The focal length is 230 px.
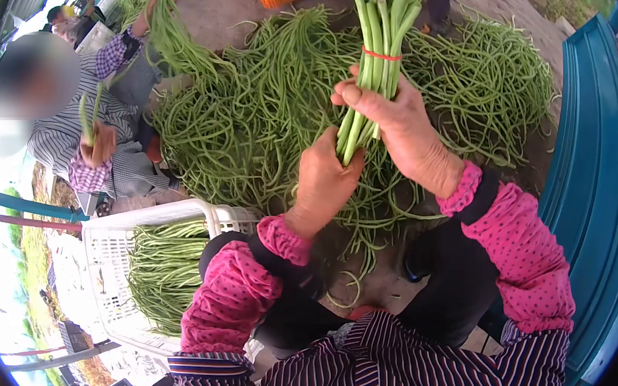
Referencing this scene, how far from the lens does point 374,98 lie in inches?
6.93

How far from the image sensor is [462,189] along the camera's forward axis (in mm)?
184

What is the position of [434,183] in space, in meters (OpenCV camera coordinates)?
(0.123, -0.008, 0.203)

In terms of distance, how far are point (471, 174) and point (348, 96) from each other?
0.449 ft

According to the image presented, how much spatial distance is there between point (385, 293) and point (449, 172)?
56.2cm

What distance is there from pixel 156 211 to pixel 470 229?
60.0cm

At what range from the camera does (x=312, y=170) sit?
257 mm

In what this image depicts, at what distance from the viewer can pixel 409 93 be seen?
0.196 m

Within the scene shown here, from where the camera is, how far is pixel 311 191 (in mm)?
259

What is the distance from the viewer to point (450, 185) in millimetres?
193

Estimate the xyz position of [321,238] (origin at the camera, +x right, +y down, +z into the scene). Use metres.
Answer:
(0.037, 0.136, 0.686)

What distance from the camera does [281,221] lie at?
257mm

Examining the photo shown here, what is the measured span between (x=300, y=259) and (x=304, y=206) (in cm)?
6.1

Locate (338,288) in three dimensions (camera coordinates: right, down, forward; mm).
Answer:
(91, 295, 669)

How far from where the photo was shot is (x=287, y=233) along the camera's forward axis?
25.1 cm

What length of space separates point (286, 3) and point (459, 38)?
777 mm

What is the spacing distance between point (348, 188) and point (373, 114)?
0.336ft

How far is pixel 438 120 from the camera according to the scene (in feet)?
2.209
